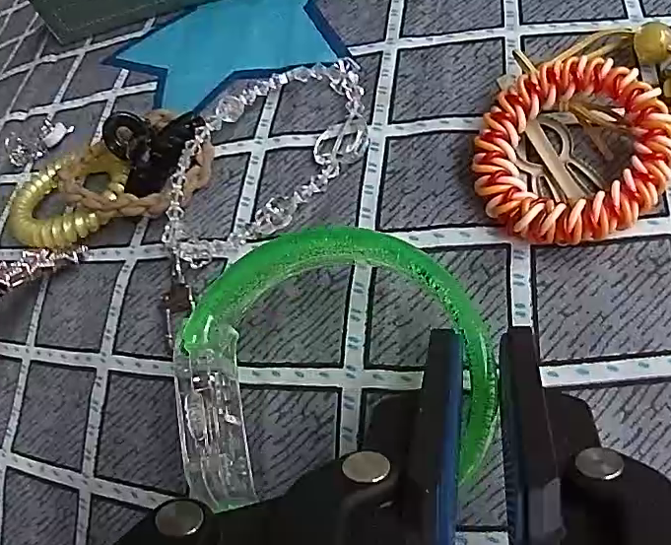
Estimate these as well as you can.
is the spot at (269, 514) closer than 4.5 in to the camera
yes
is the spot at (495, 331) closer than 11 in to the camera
yes
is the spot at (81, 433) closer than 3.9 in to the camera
no
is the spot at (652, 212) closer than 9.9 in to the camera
yes
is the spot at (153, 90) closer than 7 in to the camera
no
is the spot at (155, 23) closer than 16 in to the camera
yes
